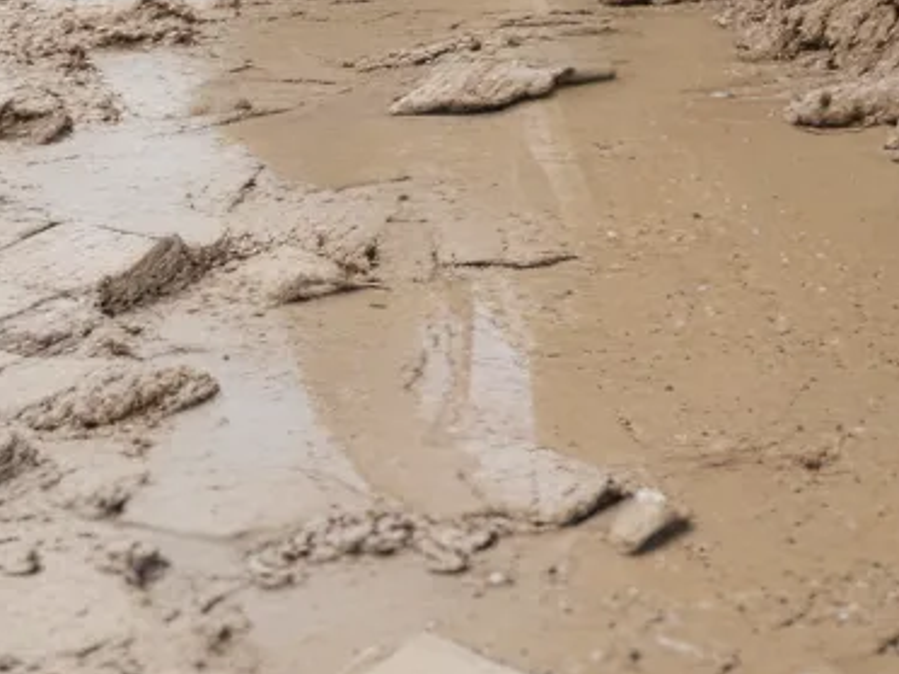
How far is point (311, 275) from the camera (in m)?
2.078
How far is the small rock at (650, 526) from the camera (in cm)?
177.5
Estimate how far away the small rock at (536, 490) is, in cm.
182.0
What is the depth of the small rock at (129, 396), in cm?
191.2
